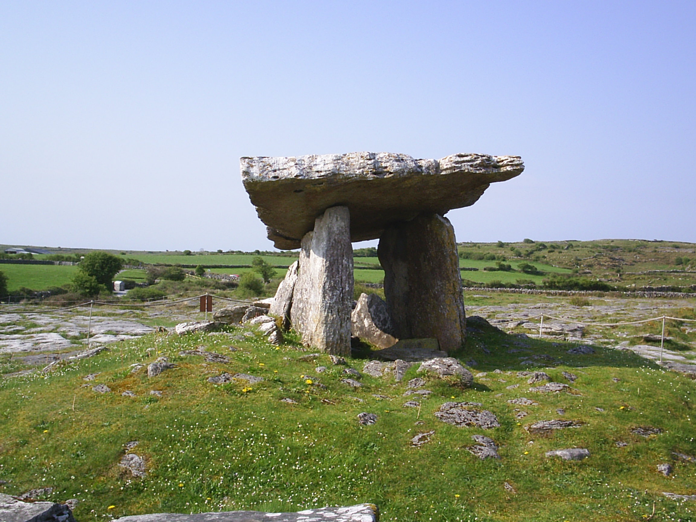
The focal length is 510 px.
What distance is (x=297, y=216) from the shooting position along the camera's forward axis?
56.3ft

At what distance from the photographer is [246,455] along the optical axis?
836 cm

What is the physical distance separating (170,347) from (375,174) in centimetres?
741

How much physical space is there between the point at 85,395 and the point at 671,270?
8132cm

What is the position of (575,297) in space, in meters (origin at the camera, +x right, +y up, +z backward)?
(18.75, -3.02, -41.94)

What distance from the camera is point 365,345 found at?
59.9 feet

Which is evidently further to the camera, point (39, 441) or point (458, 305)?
point (458, 305)

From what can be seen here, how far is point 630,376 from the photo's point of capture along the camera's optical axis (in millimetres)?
13211

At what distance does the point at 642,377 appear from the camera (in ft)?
43.2

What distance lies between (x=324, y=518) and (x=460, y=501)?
5.08m

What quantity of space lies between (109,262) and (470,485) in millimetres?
49204

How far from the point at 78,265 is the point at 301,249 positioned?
44799 mm

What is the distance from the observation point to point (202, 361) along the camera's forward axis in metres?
12.5

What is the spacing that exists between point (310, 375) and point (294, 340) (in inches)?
137

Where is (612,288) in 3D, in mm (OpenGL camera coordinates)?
(27470, -2906, -53000)

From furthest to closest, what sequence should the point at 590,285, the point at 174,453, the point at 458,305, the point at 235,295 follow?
1. the point at 590,285
2. the point at 235,295
3. the point at 458,305
4. the point at 174,453

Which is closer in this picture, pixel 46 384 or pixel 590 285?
pixel 46 384

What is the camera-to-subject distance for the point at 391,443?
905 centimetres

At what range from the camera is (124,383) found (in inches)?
447

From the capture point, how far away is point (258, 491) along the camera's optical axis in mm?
7457

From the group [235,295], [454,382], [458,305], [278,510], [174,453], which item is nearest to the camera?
[278,510]

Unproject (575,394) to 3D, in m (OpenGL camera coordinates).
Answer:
(5.34, -3.14, -11.98)

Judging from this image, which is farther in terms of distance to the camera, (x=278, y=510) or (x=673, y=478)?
(x=673, y=478)
